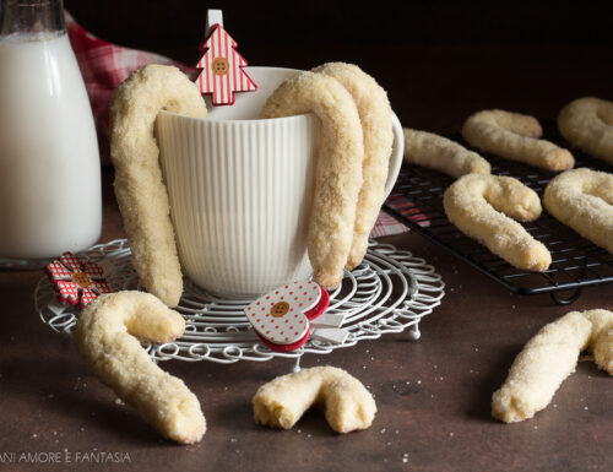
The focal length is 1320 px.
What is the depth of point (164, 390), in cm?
57.7
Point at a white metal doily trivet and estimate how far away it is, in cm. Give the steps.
Position in the image: (233, 335)
Edges: (38, 313), (439, 302)
Size in the image = √((439 - 38)² + (313 - 302)²) = 401 px
Actual size ≈ 20.5 cm
Depth = focal length · actual size / size in the image = 1320 · 20.5 / 401 = 67.5 cm
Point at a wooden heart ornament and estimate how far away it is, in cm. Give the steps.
Position in the image: (287, 314)
Edges: (256, 334), (324, 289)
Size in the image = √((324 - 256)² + (334 - 289)²) = 82 px
Actual size ≈ 3.8 cm
Depth = focal length · actual size / size in the image = 1320 · 3.8 / 82 = 61.2 cm
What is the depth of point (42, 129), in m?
0.721
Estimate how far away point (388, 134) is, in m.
0.653
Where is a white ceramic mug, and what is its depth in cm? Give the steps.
Position in the image: (245, 190)
Edges: (228, 296), (262, 68)
Size in the image = √((262 - 228)² + (296 - 68)²) = 231 px
Actual size ≈ 11.3 cm
Depth = focal length · actual size / size in the image = 1320 · 11.3 / 231 = 64.6 cm
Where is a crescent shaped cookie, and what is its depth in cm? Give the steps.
Position in the image: (147, 171)
Edges: (147, 68), (162, 300)
Size in the image = √((162 - 147)² + (300 - 68)²) = 232 px
Actual size ≈ 11.4 cm
Depth = focal length · actual size / size in the image = 1320 · 11.4 / 232 = 64.9 cm
